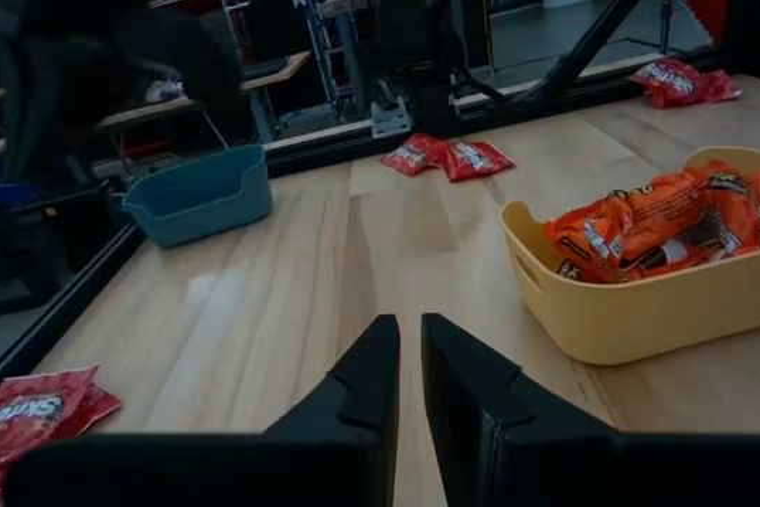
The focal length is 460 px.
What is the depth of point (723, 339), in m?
0.228
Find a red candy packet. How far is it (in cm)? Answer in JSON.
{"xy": [36, 401], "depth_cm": 28.9}
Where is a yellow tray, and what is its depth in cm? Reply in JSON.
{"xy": [614, 323], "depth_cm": 20.7}
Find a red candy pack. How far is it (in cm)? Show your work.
Location: (416, 155)
Edge pixels: (397, 169), (438, 139)
Size in pixels = √((438 − 397)² + (169 − 139)²) = 51 px
Actual size ≈ 6.0 cm
Distance from the camera = focal length × actual size / size in pixels = 460 × 6.0 / 51 = 54.1 cm
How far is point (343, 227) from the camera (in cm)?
43.8
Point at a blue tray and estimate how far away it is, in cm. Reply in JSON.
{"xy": [170, 201], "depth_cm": 54.5}
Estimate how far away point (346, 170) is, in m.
0.569
